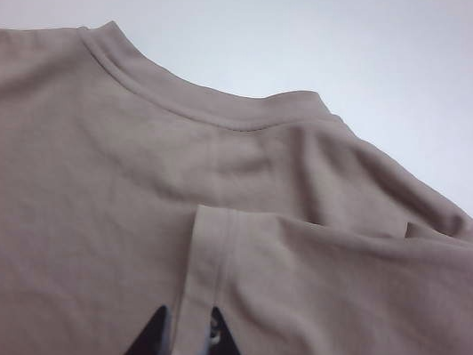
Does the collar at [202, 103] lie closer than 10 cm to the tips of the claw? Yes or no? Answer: No
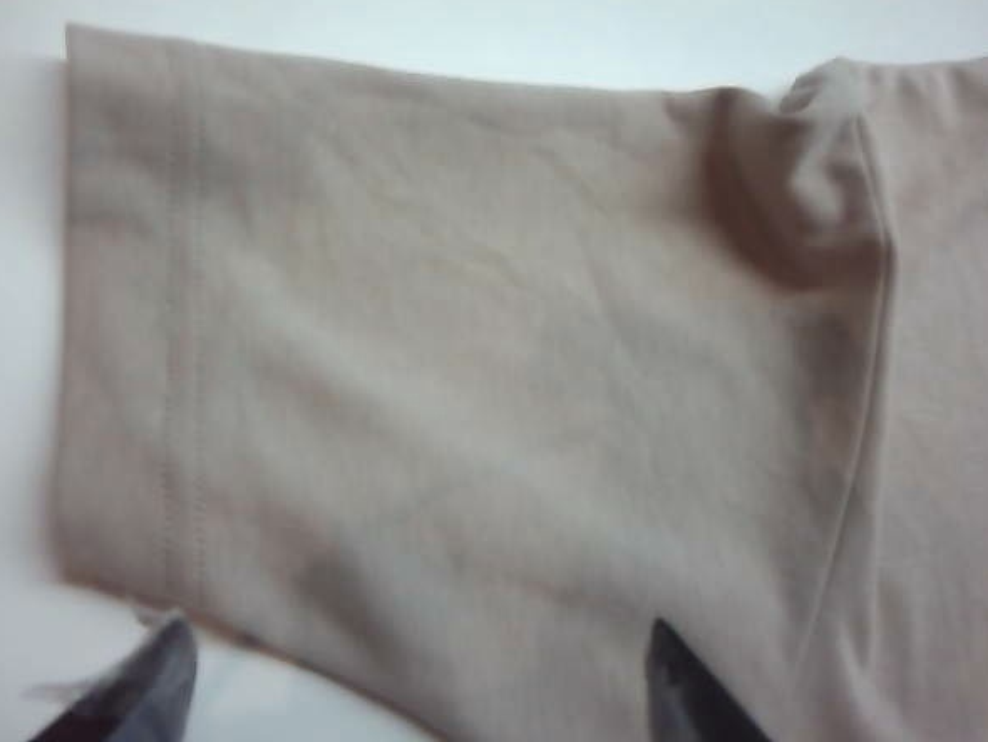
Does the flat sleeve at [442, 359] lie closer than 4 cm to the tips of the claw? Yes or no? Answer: No
